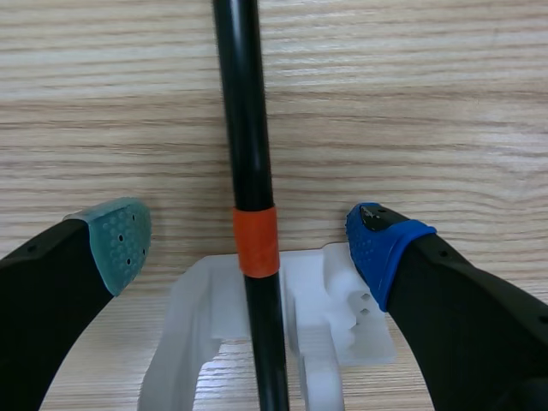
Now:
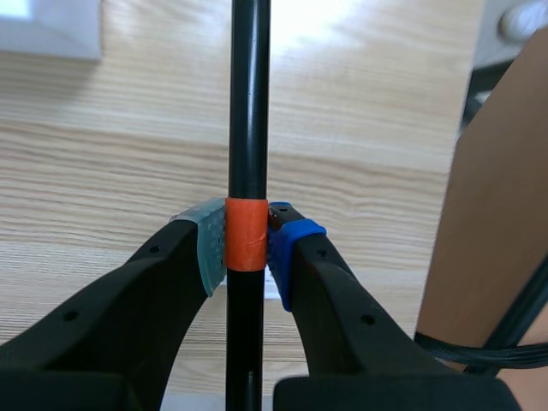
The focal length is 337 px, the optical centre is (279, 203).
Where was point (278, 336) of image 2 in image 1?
[377, 386]
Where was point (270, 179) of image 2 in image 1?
[347, 147]
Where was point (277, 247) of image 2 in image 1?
on the gripper
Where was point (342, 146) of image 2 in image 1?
[512, 51]
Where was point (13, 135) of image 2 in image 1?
out of view
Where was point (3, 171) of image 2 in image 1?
out of view
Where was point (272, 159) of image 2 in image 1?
[351, 106]
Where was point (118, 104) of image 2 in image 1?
[8, 39]
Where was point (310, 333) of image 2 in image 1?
on the gripper
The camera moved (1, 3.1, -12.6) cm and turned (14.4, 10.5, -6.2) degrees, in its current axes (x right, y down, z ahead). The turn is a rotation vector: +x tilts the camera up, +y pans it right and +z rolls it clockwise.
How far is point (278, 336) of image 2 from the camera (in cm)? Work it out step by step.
Match in image 1: (377, 386)
Lens distortion: small
With the camera's turn undone = (377, 386) rotated by (-14.4, -10.5, 6.2) degrees = (297, 515)
Shift in y = 515 − 336 = 179 px
Pixels from centre = 515 − 203 = 312 px
Depth = (focal length × move down − pixels from centre × move ahead) / shift = (337 × 3.1 − 312 × (-12.6)) / 179 = (1044.7 − (-3931.2)) / 179 = 4975.9 / 179 = 27.8 cm
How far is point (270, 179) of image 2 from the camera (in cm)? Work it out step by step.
Match in image 1: (347, 147)
Lens distortion: small
With the camera's turn undone = (347, 147) rotated by (-14.4, -10.5, 6.2) degrees = (285, 237)
Shift in y = 237 − 179 = 58 px
Pixels from centre = 237 − 203 = 34 px
Depth = (focal length × move down − pixels from centre × move ahead) / shift = (337 × 3.1 − 34 × (-12.6)) / 58 = (1044.7 − (-428.4)) / 58 = 1473.1 / 58 = 25.4 cm
